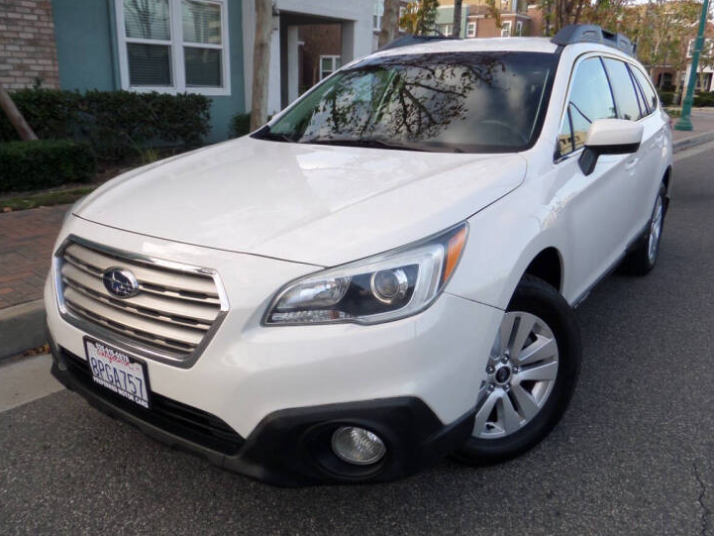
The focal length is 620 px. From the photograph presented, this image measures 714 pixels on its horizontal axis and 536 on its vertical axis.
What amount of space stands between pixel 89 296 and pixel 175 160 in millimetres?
1100

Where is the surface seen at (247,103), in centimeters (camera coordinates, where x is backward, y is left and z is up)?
(-1179, 211, 315)

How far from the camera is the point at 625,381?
324 centimetres

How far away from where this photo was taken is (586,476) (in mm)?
2473

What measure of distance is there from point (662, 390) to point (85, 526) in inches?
107

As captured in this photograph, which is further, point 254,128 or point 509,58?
point 254,128

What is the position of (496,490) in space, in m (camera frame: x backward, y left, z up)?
(-2.38, -0.54, -0.86)

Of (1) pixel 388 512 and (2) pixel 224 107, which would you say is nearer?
(1) pixel 388 512

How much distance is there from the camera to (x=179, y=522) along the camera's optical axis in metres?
2.22

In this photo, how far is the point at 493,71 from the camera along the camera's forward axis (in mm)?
3209

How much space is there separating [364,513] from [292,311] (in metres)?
0.90

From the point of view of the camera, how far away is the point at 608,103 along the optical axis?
12.0 feet

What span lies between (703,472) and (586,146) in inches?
58.4

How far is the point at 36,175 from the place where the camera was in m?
6.90

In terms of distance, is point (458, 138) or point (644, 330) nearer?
point (458, 138)

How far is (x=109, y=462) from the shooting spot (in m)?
2.55

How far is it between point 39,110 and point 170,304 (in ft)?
24.5

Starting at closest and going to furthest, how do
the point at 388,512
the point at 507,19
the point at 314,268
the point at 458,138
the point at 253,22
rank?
the point at 314,268 → the point at 388,512 → the point at 458,138 → the point at 253,22 → the point at 507,19

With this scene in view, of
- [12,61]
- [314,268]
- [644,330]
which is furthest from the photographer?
[12,61]

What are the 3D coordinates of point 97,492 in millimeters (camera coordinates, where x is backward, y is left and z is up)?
(-2372, 995, -862)

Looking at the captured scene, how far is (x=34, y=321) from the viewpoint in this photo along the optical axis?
11.8 feet

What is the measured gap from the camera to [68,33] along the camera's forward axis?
9.11 meters

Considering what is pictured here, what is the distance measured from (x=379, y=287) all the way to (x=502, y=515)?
103 centimetres
